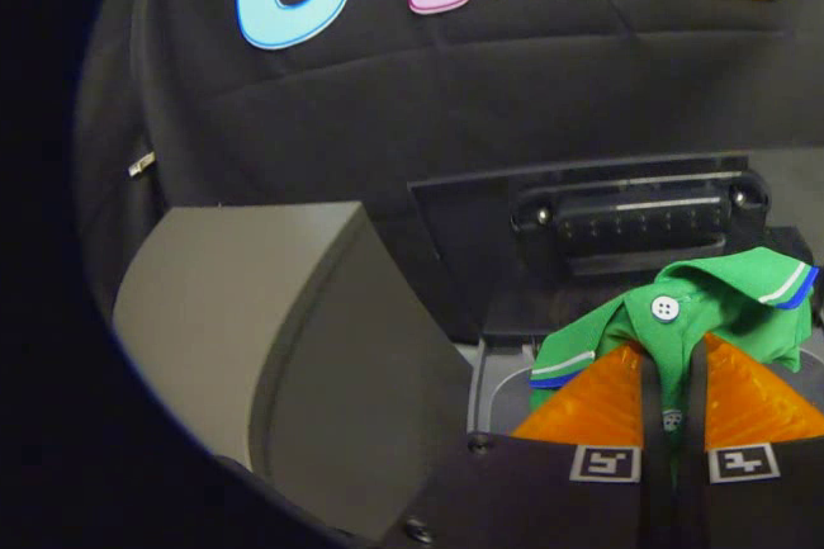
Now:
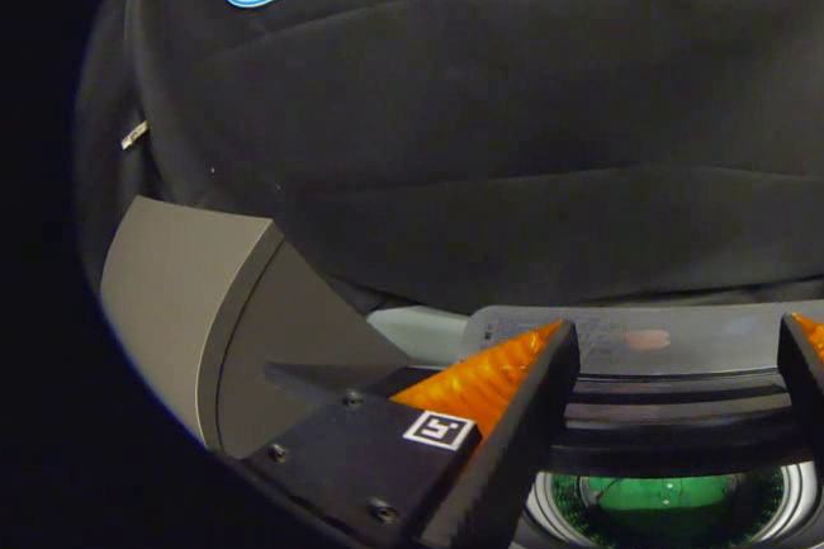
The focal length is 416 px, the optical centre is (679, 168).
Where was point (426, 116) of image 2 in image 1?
[433, 151]
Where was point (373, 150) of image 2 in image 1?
[383, 182]
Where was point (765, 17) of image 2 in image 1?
[714, 56]
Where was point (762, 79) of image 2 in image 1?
[717, 108]
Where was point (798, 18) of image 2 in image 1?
[742, 55]
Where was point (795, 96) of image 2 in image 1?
[746, 122]
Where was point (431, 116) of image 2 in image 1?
[438, 151]
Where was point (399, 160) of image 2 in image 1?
[408, 191]
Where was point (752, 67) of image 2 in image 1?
[707, 99]
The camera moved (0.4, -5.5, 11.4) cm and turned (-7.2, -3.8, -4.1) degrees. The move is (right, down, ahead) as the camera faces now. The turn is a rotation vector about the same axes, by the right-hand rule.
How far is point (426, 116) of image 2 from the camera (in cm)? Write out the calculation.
Match in image 1: (433, 151)
Lens distortion: too large to triangulate
Depth by eye ≈ 56.4 cm
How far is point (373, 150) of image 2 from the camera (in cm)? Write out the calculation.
Match in image 1: (383, 182)
Lens distortion: too large to triangulate
Depth by eye ≈ 57.6 cm
